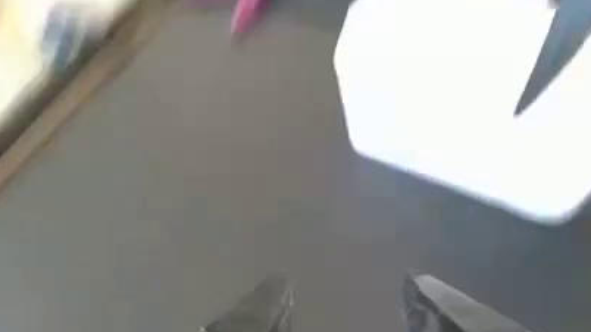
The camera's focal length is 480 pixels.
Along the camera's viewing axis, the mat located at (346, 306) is 11 in out.
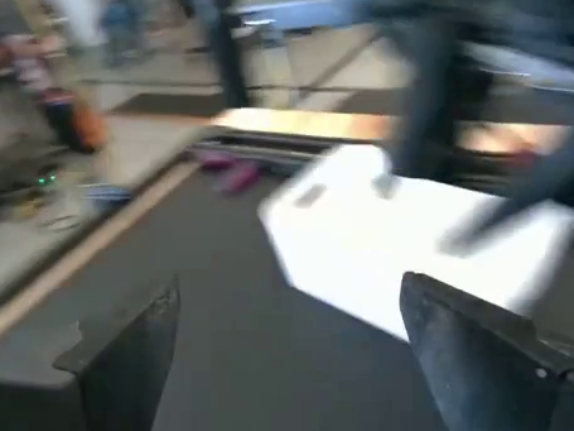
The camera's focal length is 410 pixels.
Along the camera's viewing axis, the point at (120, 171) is 97 in out.
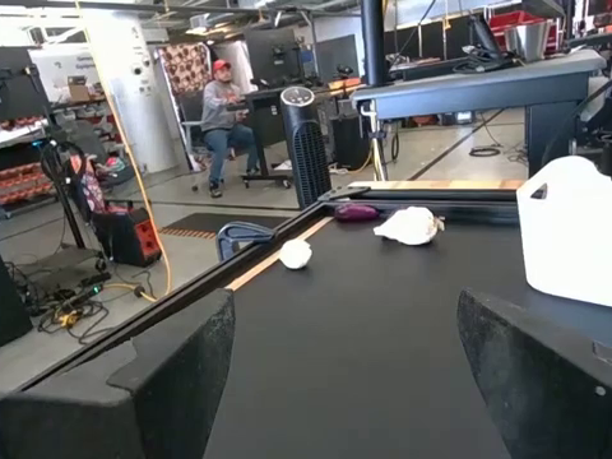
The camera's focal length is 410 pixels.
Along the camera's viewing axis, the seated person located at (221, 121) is 145 in out.
